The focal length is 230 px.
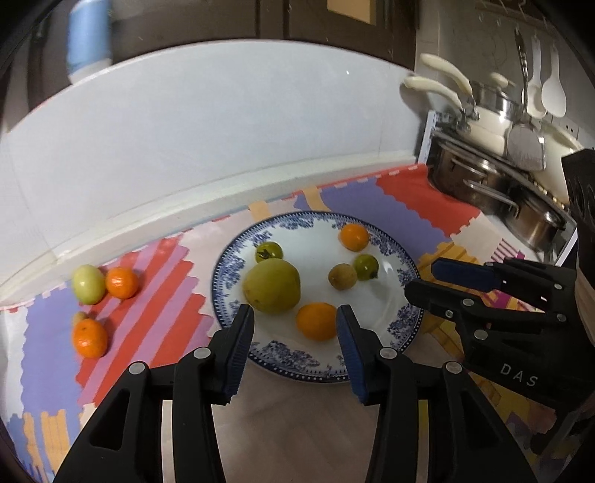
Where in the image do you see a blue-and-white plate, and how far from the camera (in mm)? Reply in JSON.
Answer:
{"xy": [407, 320], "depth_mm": 185}

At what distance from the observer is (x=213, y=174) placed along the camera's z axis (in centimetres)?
27.2

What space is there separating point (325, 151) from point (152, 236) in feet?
0.94

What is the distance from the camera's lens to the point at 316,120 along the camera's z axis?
0.968 ft

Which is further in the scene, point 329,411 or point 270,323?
point 270,323

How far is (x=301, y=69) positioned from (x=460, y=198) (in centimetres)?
37.9

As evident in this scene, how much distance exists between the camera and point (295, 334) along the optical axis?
0.18 meters

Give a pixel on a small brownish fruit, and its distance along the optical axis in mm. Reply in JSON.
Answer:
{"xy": [342, 276], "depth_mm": 210}

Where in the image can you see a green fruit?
(88, 284)

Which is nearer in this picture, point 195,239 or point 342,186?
point 195,239

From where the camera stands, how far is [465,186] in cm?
34.3

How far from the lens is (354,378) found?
2.75 inches

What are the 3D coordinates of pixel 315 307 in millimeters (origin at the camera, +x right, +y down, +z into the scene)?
(16, 43, 177)

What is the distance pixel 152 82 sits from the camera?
15.6cm

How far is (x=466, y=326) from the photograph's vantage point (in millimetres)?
83

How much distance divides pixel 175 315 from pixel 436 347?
0.835 feet

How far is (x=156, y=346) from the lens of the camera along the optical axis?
0.17 meters

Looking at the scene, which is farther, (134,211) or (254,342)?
(134,211)

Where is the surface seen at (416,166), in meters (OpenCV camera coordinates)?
(0.262, -0.186, 0.419)

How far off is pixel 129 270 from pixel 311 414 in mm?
227
